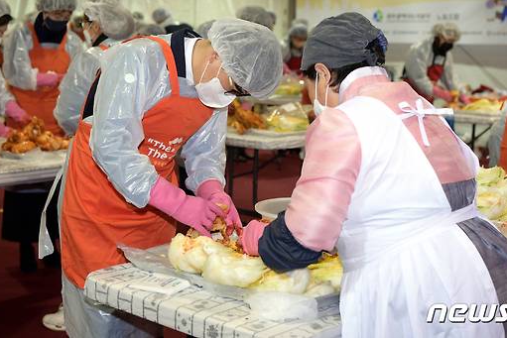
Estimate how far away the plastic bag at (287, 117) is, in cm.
567.6
